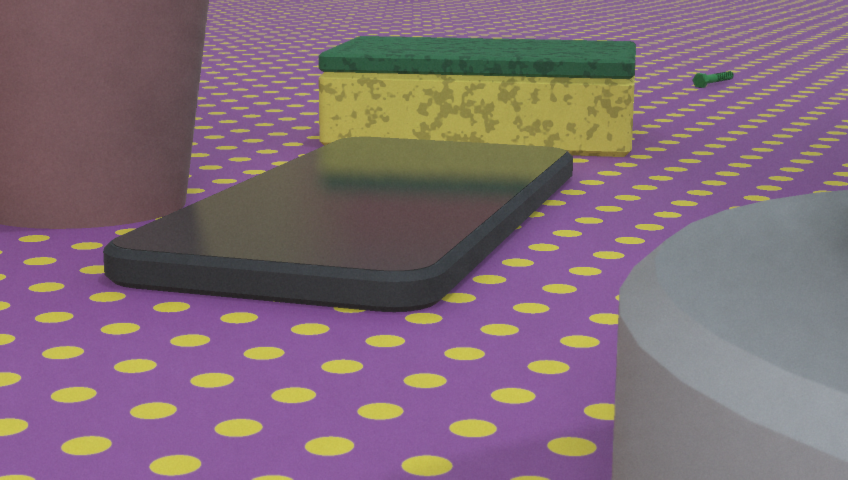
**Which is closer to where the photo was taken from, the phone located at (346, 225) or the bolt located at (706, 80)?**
The phone.

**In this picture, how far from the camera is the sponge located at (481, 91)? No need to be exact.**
43 cm.

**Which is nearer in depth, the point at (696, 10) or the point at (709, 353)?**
The point at (709, 353).

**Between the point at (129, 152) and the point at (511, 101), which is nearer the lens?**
The point at (129, 152).

